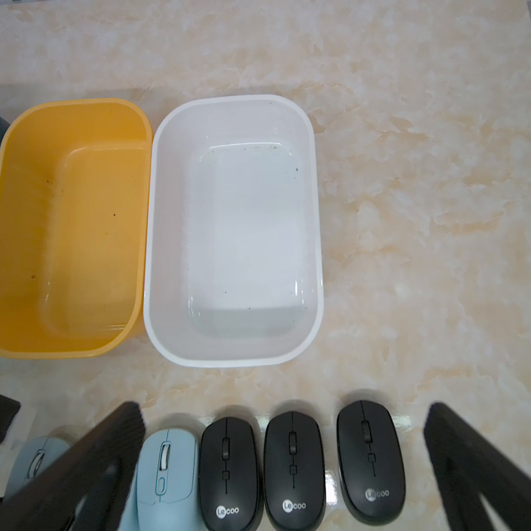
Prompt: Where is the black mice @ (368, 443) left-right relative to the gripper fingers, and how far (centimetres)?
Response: 7.7 centimetres right or so.

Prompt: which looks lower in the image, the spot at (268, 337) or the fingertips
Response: The fingertips are lower in the image.

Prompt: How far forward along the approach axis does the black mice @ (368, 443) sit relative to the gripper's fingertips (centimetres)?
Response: It's 11.1 centimetres.

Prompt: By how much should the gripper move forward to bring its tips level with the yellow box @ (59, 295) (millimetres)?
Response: Looks like 221 millimetres.

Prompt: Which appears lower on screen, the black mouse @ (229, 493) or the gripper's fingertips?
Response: The black mouse @ (229, 493) is lower in the picture.

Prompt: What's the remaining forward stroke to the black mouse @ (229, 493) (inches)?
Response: Roughly 3.5 inches ahead of the tips.

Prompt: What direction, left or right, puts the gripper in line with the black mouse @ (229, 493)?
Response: From what I can see, left.

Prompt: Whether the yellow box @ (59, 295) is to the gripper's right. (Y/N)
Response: N

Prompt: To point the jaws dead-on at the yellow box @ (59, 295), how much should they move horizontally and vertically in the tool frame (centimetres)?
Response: You'd move 26.1 centimetres left and 10.3 centimetres down.

